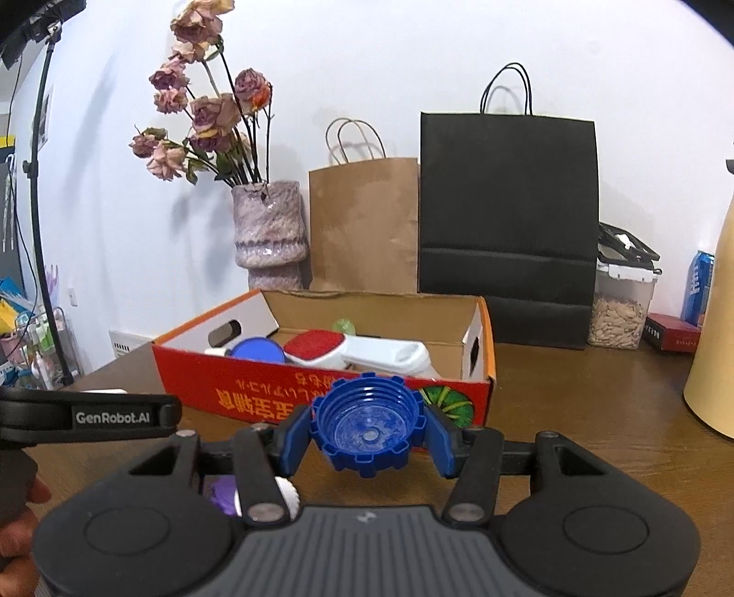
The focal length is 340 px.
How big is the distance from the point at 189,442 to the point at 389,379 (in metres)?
0.09

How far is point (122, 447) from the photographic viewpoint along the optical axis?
9.78 inches

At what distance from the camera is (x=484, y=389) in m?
0.22

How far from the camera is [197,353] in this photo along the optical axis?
28.4 centimetres

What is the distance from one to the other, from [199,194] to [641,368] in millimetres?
927

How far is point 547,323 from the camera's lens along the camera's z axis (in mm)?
427

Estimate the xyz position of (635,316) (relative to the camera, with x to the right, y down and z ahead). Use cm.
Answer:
(38.9, -2.2, 38.6)

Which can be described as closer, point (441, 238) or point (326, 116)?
point (441, 238)

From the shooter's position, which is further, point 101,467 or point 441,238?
point 441,238

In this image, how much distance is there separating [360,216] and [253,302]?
0.705ft

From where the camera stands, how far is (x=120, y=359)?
17.16 inches

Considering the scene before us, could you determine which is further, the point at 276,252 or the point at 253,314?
the point at 276,252

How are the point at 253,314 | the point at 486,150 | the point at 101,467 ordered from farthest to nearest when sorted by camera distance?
the point at 253,314 → the point at 486,150 → the point at 101,467

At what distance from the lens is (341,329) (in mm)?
446

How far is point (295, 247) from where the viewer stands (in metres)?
0.57

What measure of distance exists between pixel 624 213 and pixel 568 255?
19.2 cm

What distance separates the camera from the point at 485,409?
8.97 inches

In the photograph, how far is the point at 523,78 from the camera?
356 millimetres

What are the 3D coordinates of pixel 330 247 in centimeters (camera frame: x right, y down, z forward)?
(-6.5, -14.4, 56.8)

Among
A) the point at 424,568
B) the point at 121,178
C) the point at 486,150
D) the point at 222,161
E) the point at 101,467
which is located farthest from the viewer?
the point at 121,178

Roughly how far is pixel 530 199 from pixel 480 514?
436mm

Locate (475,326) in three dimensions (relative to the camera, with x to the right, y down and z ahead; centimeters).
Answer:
(12.3, -0.6, 37.9)
